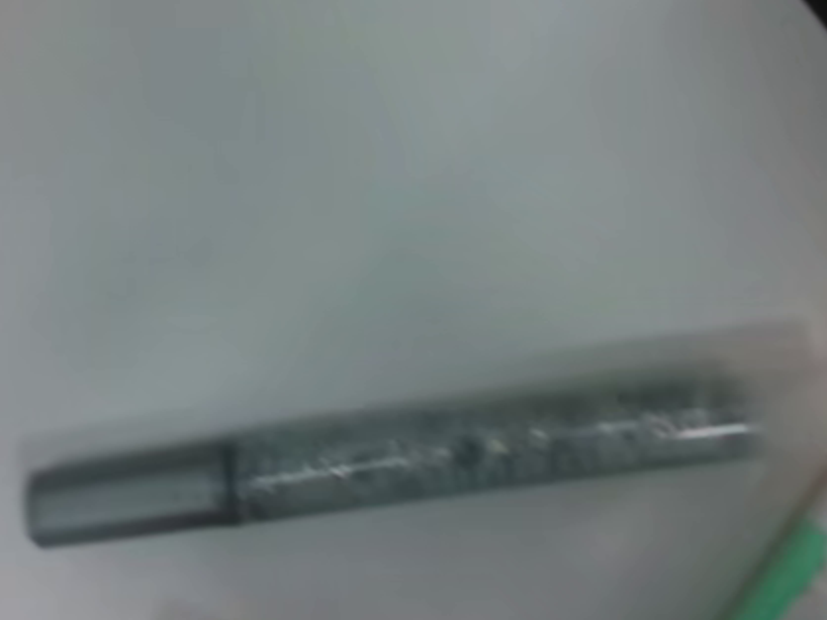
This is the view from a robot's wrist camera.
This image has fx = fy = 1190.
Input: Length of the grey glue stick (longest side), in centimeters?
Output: 11.6 cm
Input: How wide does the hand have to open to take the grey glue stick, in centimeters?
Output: 1.5 cm
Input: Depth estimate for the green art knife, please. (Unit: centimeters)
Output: 18.3 cm
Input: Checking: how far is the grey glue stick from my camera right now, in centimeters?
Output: 18.7 cm
